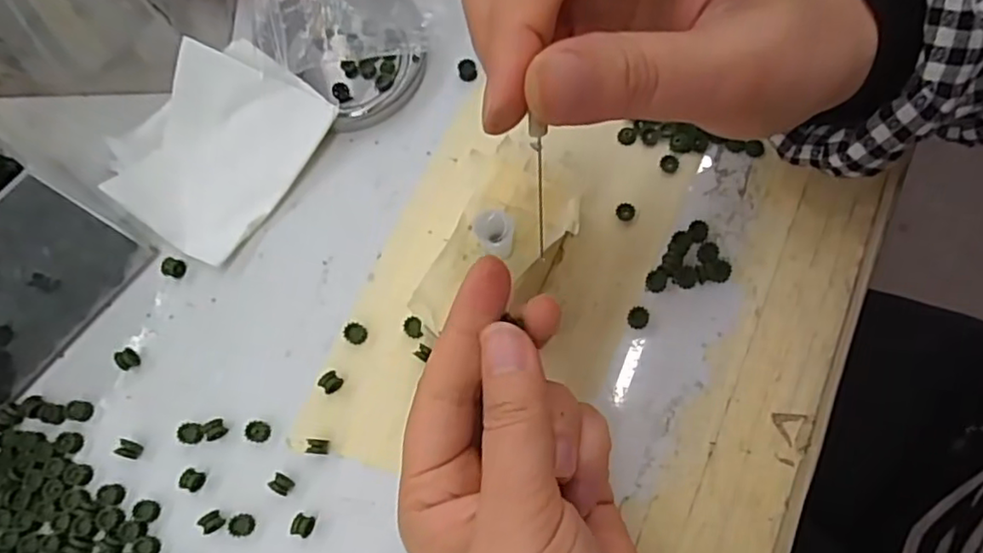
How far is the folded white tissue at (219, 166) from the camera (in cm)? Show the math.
Edges: (287, 70), (162, 249)
Real span: about 9.5 cm
Span in the image = sqrt((287 - 162)^2 + (249 - 70)^2) = 218 px
Focal length: about 630 px
Distance from the camera = focal length * real span / span in the image = 630 * 9.5 / 218 = 27.5 cm
